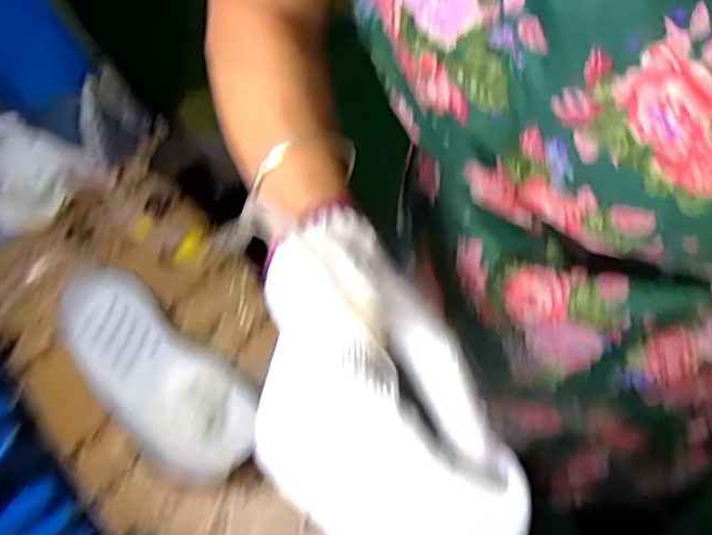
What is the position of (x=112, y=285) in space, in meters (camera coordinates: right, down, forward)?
(-0.240, 0.015, 0.687)

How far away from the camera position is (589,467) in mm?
494

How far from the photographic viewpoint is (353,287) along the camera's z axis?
10.69 inches

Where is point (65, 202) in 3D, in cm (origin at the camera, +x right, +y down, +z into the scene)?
(-31.4, -7.7, 75.0)

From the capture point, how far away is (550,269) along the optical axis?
330mm

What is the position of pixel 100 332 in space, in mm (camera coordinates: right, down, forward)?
(-241, 60, 665)

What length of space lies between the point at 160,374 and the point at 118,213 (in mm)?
221

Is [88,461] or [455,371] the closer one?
[455,371]

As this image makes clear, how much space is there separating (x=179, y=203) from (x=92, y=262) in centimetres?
10.8

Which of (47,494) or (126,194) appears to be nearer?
(47,494)

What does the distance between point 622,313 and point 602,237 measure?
0.092 meters

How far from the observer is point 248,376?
0.635 metres

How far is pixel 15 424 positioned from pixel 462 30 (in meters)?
0.657

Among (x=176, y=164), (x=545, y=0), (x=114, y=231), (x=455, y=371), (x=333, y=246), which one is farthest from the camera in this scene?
(x=176, y=164)

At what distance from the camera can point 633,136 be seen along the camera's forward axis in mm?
188

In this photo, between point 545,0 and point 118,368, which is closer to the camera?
point 545,0

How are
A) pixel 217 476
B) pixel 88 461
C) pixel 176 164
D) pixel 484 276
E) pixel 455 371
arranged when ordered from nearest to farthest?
pixel 455 371, pixel 484 276, pixel 217 476, pixel 88 461, pixel 176 164

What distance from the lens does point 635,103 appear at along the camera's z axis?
0.181 metres

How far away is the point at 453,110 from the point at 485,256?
11.9 cm

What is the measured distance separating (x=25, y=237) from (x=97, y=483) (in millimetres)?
300

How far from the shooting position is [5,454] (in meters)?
0.687

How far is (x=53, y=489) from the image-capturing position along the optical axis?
0.664 m

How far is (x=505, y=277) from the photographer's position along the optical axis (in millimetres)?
335
